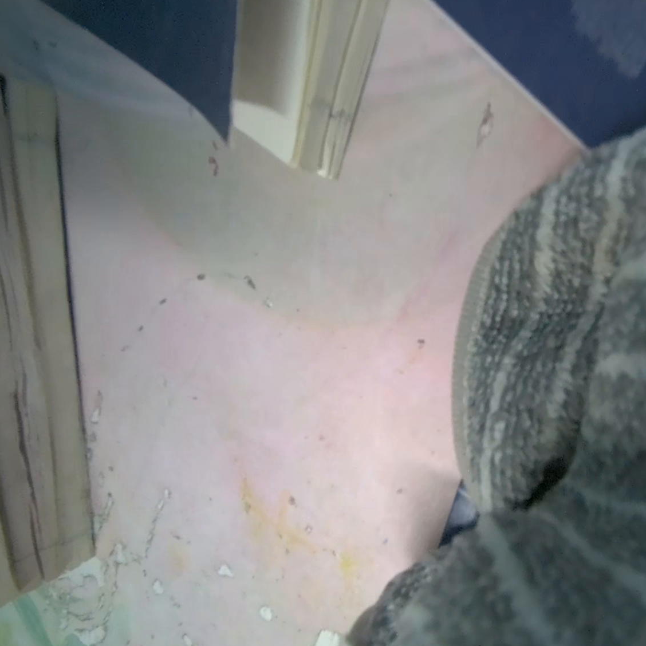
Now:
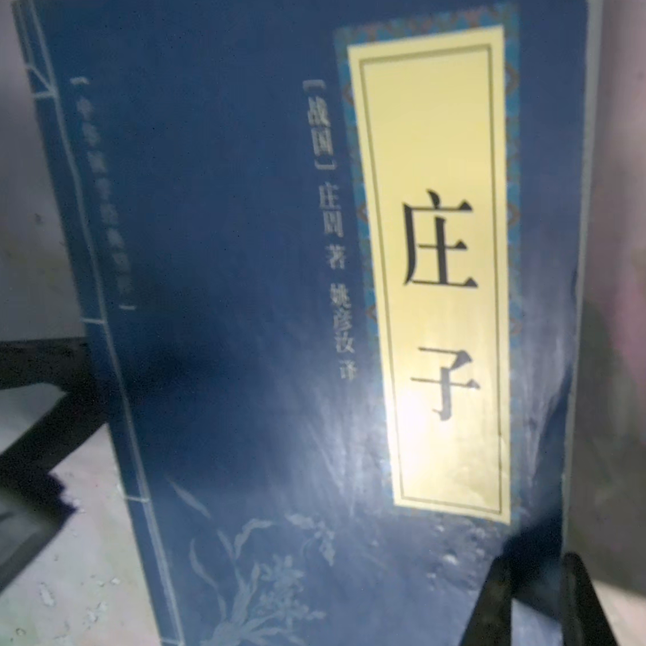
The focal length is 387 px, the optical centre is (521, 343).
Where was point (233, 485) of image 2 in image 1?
out of view
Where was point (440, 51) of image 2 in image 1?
out of view
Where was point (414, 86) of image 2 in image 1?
out of view
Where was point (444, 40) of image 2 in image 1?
out of view
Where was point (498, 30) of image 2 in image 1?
out of view
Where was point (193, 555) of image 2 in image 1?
out of view
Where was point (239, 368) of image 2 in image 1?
out of view
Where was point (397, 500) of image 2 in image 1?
out of view
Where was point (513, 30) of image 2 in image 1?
out of view
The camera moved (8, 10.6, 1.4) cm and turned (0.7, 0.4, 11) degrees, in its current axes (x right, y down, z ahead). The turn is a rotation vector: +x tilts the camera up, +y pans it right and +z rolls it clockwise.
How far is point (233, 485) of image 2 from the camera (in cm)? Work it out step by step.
Match in image 1: out of view, so can't triangulate
Depth ≈ 10.0 cm
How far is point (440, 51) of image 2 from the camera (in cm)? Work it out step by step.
Match in image 1: out of view, so can't triangulate
Depth ≈ 6.6 cm
